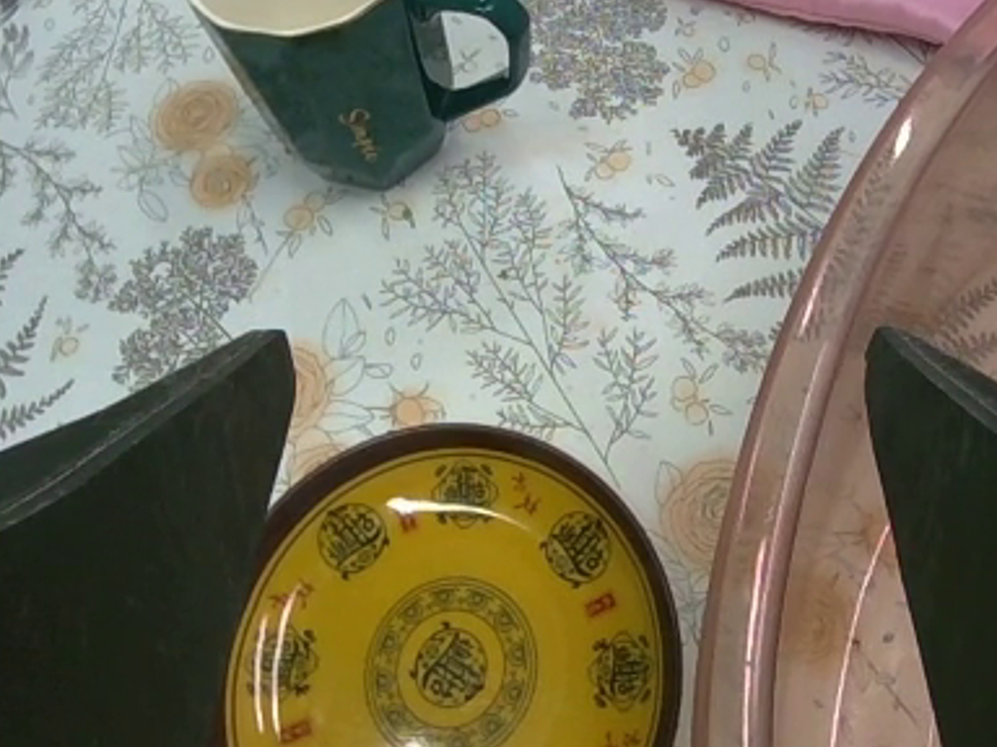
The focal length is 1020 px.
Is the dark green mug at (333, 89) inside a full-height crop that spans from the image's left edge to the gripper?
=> yes
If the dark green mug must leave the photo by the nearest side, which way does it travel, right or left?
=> left
